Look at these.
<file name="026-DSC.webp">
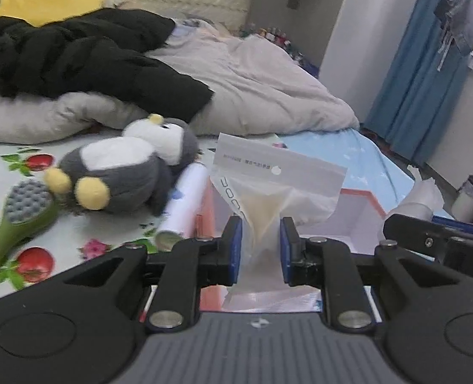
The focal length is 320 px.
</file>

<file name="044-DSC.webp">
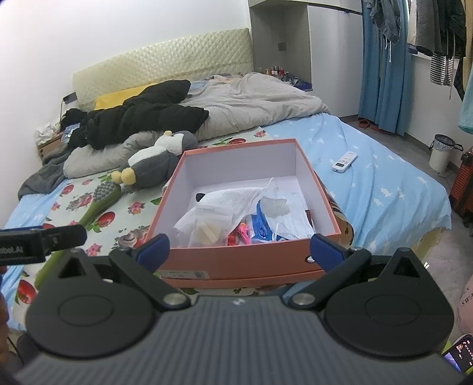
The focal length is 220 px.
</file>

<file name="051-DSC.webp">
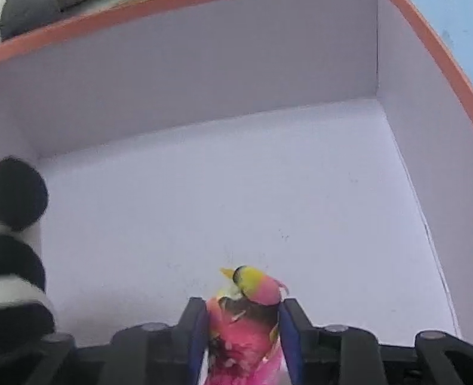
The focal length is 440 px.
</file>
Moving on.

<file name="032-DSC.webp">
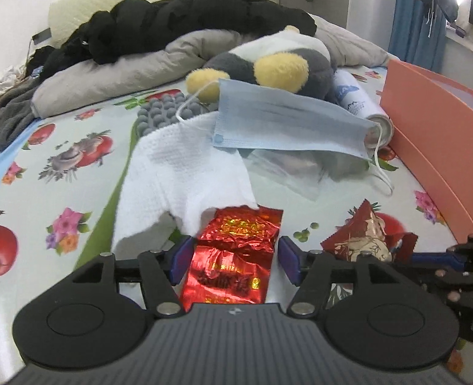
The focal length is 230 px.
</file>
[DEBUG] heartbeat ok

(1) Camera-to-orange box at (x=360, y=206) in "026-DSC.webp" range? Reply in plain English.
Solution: The estimated depth of the orange box at (x=360, y=206) in "026-DSC.webp" from the camera is 23 inches.
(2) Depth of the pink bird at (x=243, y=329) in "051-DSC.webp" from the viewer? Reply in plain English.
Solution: The distance between the lens and the pink bird at (x=243, y=329) in "051-DSC.webp" is 5 inches.
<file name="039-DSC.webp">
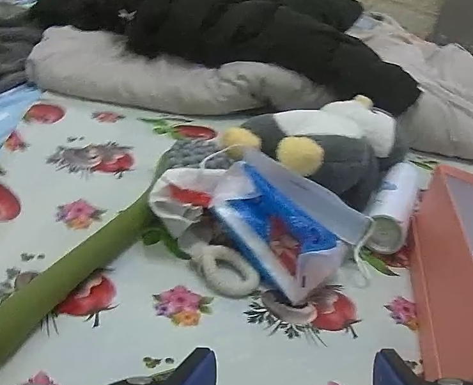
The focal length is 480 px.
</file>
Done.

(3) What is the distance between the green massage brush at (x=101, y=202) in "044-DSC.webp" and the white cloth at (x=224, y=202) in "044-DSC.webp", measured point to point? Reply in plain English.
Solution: A string stretched from the green massage brush at (x=101, y=202) in "044-DSC.webp" to the white cloth at (x=224, y=202) in "044-DSC.webp" would measure 17 inches.
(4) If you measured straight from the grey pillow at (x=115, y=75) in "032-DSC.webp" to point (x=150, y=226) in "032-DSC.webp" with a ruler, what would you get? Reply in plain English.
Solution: Point (x=150, y=226) in "032-DSC.webp" lies at a distance from the grey pillow at (x=115, y=75) in "032-DSC.webp" of about 17 inches.
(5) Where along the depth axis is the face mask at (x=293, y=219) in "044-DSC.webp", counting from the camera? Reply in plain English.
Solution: Along the camera's viewing axis, the face mask at (x=293, y=219) in "044-DSC.webp" is 17 inches out.
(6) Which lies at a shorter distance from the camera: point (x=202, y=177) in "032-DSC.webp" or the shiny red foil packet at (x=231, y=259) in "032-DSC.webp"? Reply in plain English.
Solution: Looking at point (x=202, y=177) in "032-DSC.webp" and the shiny red foil packet at (x=231, y=259) in "032-DSC.webp", what sits nearer the lens is the shiny red foil packet at (x=231, y=259) in "032-DSC.webp".
